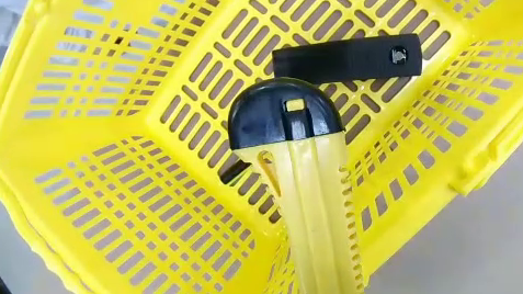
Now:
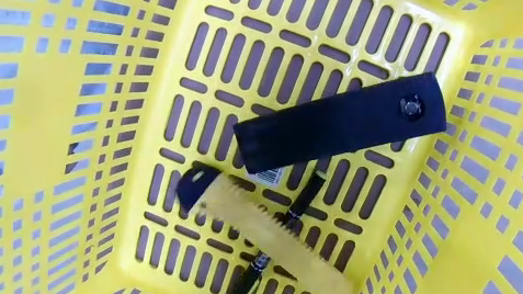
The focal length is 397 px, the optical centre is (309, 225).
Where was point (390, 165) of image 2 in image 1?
[377, 109]
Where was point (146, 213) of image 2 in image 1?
[184, 86]
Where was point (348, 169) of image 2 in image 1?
[345, 102]
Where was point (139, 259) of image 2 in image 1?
[163, 120]
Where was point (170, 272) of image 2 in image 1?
[182, 138]
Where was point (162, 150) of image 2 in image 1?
[216, 44]
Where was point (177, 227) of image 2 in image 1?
[203, 104]
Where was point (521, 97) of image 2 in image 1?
[474, 70]
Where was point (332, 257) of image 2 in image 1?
hidden
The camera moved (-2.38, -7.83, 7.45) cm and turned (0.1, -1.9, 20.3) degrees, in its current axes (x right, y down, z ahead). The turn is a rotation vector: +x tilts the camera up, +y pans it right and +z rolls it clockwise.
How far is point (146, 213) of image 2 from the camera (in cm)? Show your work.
Match in image 1: (184, 86)
Lens distortion: too large to triangulate
Depth by eye ≈ 29.3 cm
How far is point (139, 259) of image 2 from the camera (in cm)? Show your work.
Match in image 1: (163, 120)
Lens distortion: too large to triangulate
Depth by eye ≈ 30.8 cm
